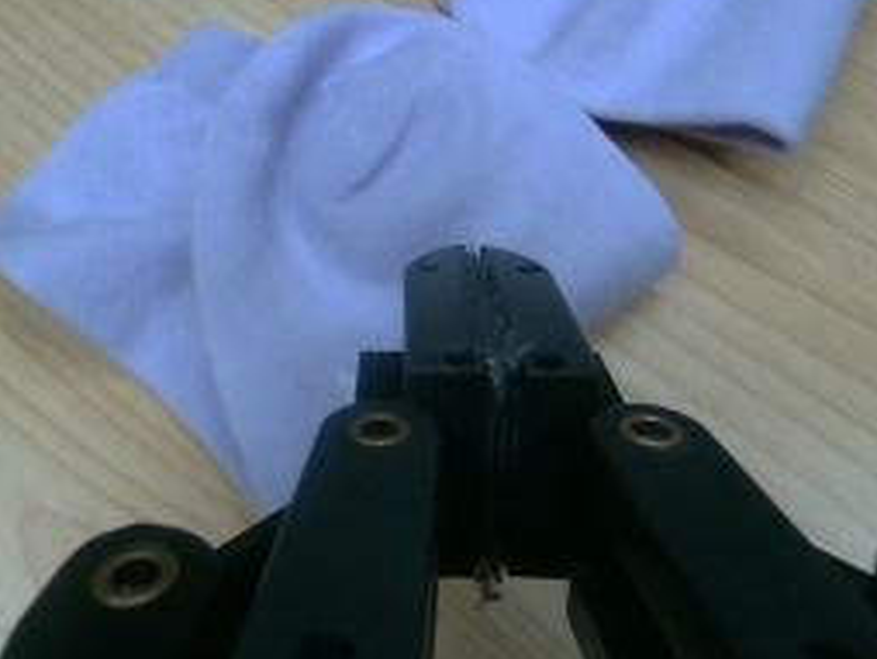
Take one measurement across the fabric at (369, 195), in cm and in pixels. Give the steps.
Real size ≈ 8.2 cm
Edges: (168, 397), (509, 56)
Size in pixels = sqrt((509 - 168)^2 + (397 - 56)^2) = 482 px
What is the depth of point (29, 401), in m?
0.13
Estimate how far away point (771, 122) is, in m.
0.13
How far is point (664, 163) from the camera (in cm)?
15.5
